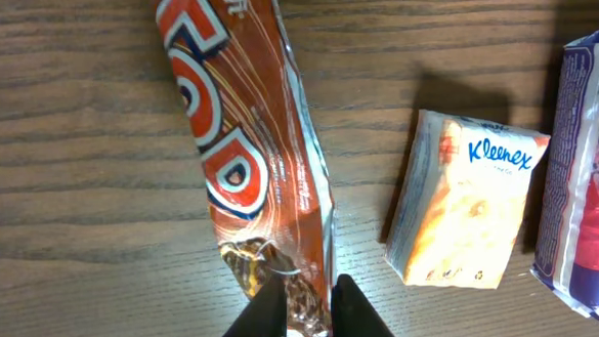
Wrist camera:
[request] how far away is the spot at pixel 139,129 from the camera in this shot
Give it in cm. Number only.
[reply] 13.7
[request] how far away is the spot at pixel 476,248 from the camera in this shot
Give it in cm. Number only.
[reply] 13.6
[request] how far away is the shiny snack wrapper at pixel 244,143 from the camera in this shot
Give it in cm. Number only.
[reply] 11.4
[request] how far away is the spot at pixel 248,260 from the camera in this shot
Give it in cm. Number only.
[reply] 13.0
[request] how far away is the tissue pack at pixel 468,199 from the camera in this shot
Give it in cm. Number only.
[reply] 12.6
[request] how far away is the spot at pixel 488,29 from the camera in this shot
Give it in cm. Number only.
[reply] 14.3
